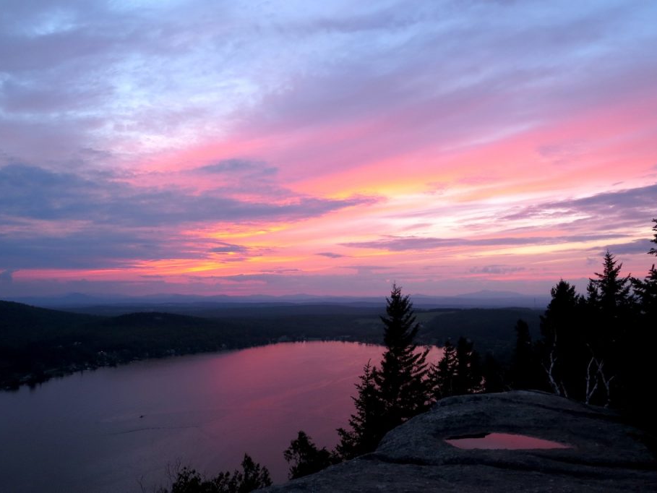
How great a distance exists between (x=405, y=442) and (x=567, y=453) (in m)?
3.61

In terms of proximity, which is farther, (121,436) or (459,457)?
(121,436)

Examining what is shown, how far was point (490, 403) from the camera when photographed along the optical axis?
43.9 feet

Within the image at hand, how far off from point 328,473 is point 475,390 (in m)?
41.6

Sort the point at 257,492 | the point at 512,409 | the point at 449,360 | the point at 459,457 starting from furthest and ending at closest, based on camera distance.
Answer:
the point at 449,360
the point at 512,409
the point at 459,457
the point at 257,492

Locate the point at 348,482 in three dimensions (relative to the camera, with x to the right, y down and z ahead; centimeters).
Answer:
(38, 445, 825)

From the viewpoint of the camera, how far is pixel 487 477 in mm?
8356

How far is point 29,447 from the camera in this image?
208 feet

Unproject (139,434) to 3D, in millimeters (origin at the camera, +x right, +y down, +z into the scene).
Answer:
(-28806, 28769, 67963)

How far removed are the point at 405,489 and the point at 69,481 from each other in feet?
192

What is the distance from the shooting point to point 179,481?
2522cm

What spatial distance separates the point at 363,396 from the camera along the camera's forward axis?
1375 inches

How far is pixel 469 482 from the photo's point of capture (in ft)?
26.9

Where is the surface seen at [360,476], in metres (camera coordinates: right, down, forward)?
(0.64, 4.56, 8.66)

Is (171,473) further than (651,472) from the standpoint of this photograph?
Yes

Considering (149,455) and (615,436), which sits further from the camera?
(149,455)

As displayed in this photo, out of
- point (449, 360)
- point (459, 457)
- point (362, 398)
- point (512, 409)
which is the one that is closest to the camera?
point (459, 457)

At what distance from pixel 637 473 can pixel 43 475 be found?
6536 centimetres

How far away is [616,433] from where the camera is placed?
33.8 feet

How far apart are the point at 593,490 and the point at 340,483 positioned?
446 centimetres

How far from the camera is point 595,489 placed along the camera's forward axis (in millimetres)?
7499

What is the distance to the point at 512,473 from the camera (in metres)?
8.56

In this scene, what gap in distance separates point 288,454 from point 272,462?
25.0 metres
